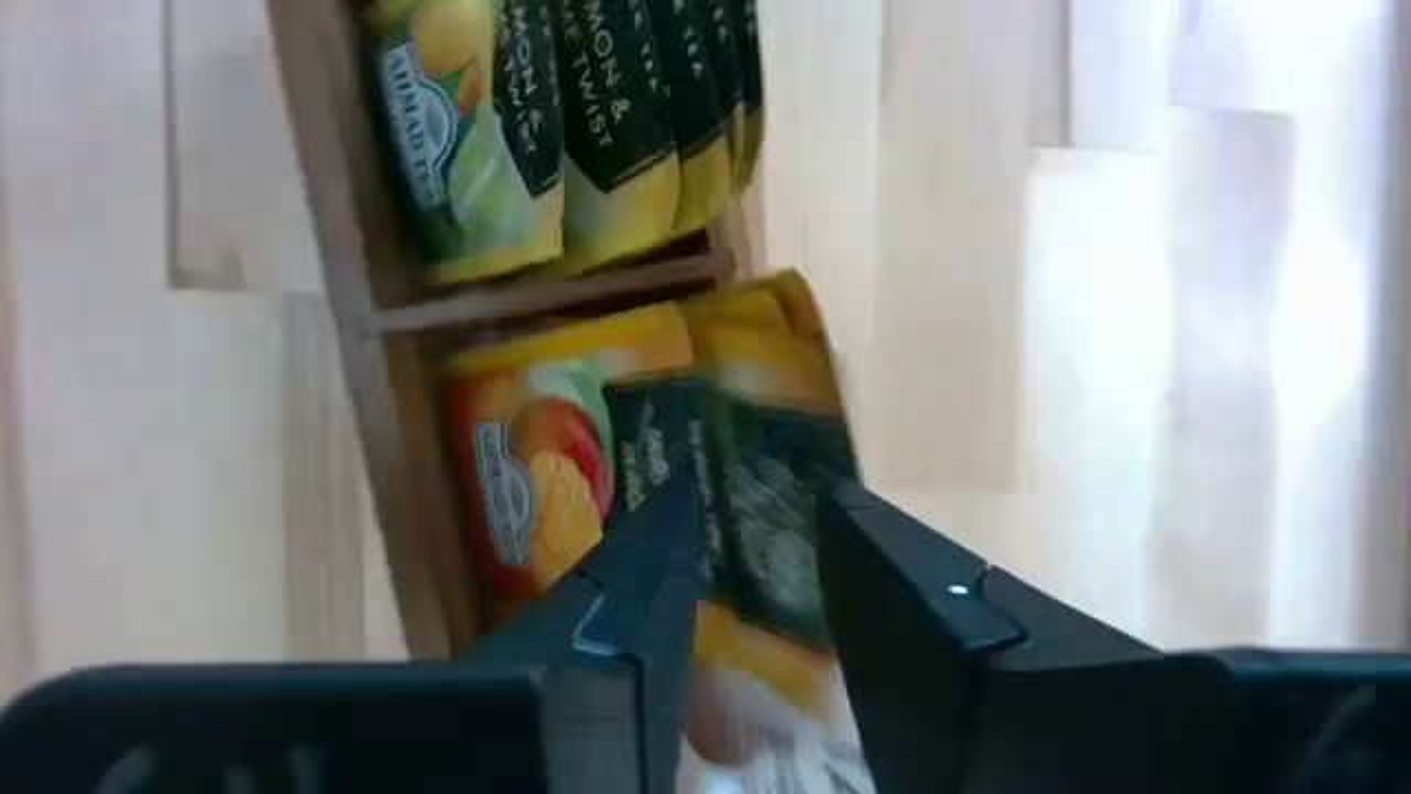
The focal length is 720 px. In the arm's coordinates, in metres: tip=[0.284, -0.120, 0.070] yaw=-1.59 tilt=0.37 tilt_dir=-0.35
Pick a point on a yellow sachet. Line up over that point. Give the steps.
Yellow sachet: at (761, 497)
Spot straight below the gripper: (767, 516)
Offset right in the picture ≈ 0.000 m
Offset up in the picture ≈ 0.002 m
Picture right, in the arm's axes = (cos(yaw), sin(yaw)) = (cos(-1.59), sin(-1.59)) = (-0.019, -1.000)
Picture up, in the arm's axes = (-sin(yaw), cos(yaw)) = (1.000, -0.019)
Move = offset right * picture right + offset up * picture up = 0.000 * (-0.019, -1.000) + 0.002 * (1.000, -0.019) = (0.002, 0.000) m
Target = tip + move = (0.284, -0.120) + (0.002, 0.000) = (0.286, -0.120) m
Distance to move = sqrt(0.002^2 + 0.000^2) = 0.002 m
Lined up before the move (within 0.02 m)? 0.002 < 0.02, so yes
